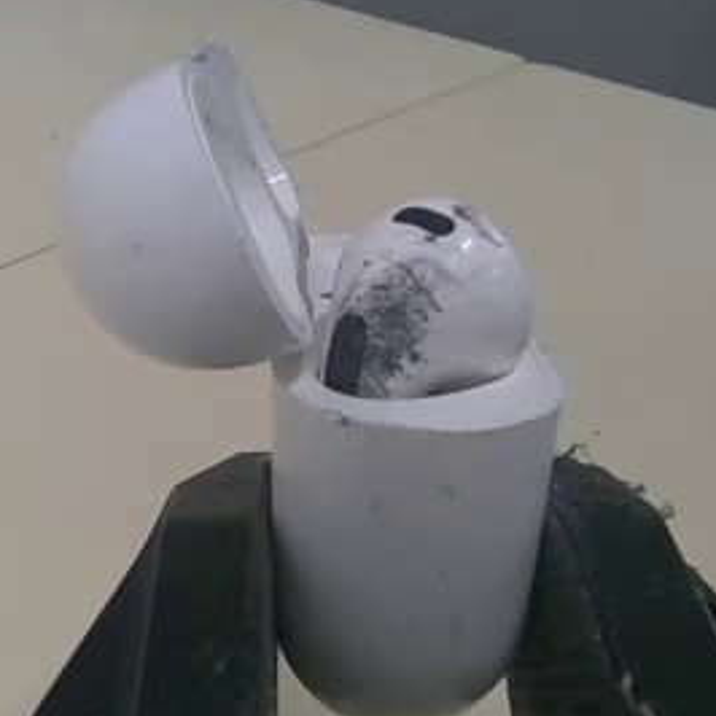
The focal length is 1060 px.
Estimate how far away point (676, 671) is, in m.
0.064
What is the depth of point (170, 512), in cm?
7.6
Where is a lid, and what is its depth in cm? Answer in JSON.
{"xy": [181, 235], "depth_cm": 6.7}
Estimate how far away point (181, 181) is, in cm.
6.7
